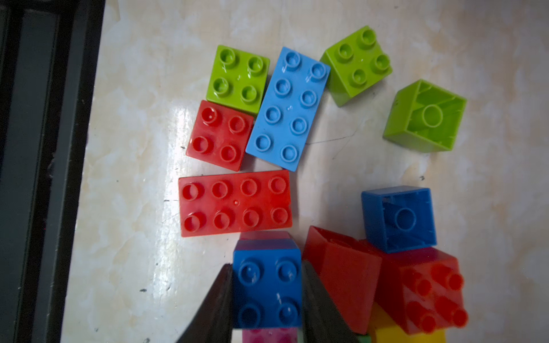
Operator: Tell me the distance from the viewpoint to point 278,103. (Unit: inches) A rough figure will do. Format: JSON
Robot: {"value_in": 4}
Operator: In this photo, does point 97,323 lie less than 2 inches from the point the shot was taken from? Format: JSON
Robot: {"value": false}
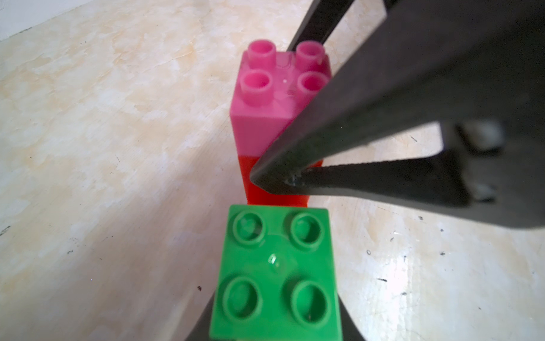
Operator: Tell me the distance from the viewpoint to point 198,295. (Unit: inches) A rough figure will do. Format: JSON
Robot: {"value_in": 5}
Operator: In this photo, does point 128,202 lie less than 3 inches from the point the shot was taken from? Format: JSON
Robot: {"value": false}
